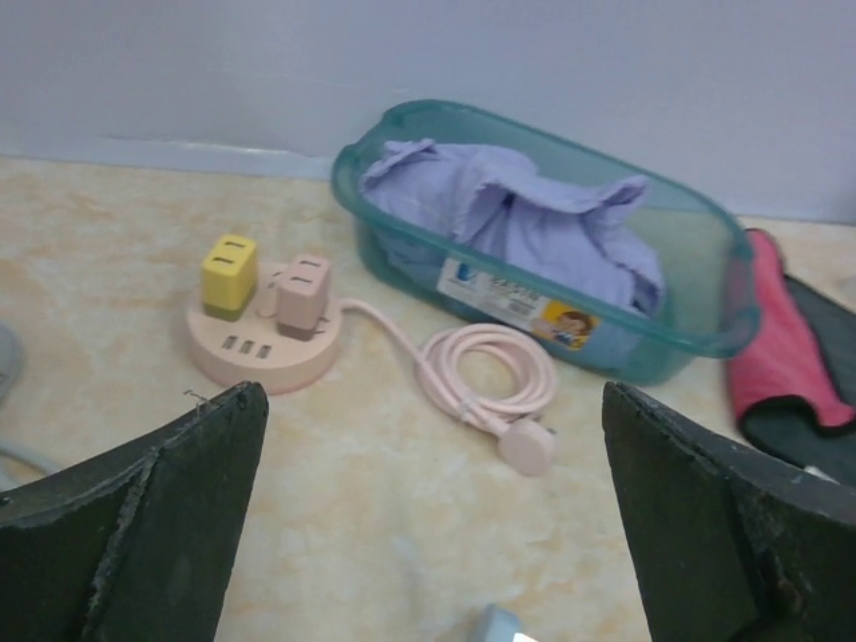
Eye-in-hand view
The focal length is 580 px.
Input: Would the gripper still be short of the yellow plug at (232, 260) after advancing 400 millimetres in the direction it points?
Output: no
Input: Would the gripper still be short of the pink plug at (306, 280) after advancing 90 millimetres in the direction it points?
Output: yes
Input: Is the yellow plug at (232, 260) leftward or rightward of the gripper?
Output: left
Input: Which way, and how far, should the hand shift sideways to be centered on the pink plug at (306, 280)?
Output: left by 3.3 inches
